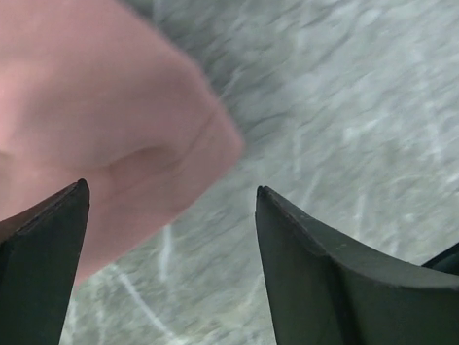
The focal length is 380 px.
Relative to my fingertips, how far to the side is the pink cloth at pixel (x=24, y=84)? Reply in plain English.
I'd say 0.058 metres left.
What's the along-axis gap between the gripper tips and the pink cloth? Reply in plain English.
0.032 metres.
